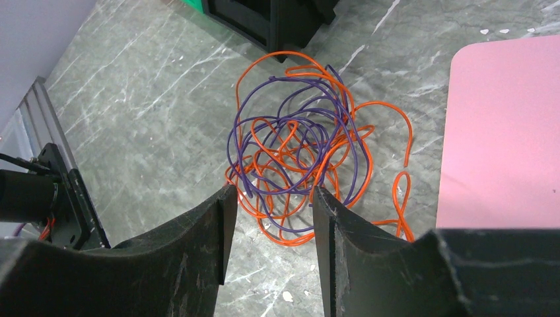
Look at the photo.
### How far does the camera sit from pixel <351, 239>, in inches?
Its depth is about 3.0 in.

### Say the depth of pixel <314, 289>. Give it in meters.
About 0.199 m from the camera.

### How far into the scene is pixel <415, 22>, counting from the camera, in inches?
It's about 8.4 in away.

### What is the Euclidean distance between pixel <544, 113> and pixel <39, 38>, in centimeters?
Approximately 69.9 cm.

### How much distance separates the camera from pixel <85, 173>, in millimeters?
Somewhere near 381 mm.

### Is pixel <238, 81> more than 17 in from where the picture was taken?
no

